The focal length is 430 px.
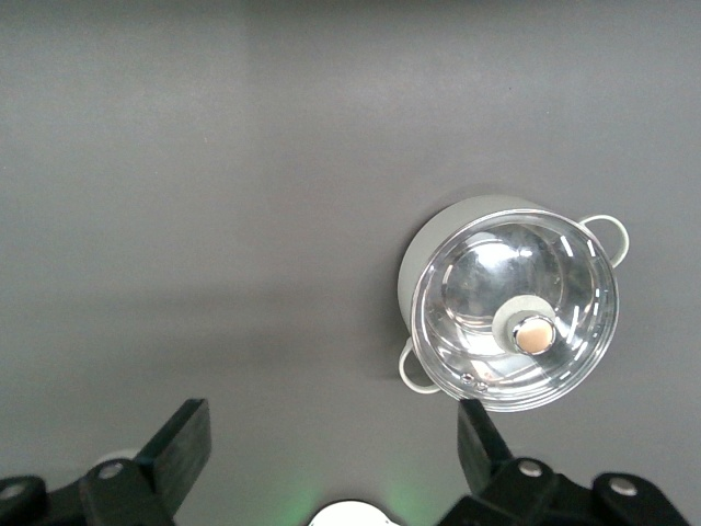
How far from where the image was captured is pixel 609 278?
0.50 metres

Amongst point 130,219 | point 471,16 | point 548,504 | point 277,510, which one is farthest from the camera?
point 277,510

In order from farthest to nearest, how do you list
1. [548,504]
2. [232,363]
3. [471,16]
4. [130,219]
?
[232,363] → [130,219] → [471,16] → [548,504]

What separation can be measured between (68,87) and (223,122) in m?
0.20

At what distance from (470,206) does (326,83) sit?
242mm

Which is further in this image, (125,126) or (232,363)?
(232,363)

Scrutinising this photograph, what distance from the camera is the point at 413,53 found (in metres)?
0.54

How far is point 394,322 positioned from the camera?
62.9cm

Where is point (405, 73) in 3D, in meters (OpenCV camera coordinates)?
(0.067, -0.245, 0.542)

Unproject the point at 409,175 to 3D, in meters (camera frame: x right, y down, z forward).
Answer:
(0.075, -0.120, 0.575)

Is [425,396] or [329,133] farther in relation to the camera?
[425,396]

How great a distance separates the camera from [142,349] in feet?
2.08

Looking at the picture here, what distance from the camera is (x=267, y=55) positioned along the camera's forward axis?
535mm

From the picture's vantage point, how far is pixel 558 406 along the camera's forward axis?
66.8cm

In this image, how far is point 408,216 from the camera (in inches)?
23.20

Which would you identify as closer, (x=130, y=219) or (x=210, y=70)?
(x=210, y=70)

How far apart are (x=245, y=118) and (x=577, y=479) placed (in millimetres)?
771

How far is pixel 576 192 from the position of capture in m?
0.58

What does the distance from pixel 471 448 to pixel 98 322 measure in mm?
644

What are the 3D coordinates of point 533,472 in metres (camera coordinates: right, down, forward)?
(0.044, 0.050, 0.102)

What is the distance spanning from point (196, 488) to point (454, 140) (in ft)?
2.23

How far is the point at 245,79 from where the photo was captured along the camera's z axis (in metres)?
0.54

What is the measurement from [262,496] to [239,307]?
33.8cm
